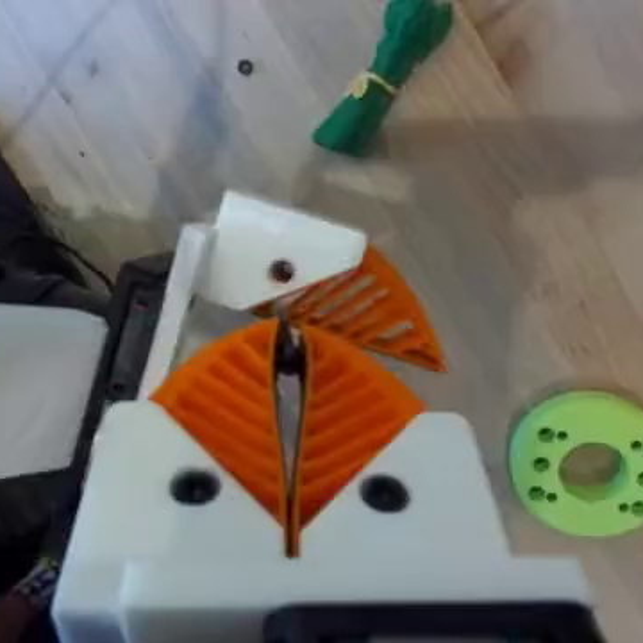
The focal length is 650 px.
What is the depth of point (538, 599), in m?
0.091
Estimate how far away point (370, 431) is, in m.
0.132
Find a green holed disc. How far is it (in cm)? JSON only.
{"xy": [586, 418], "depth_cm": 37.5}
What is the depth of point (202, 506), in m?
0.114
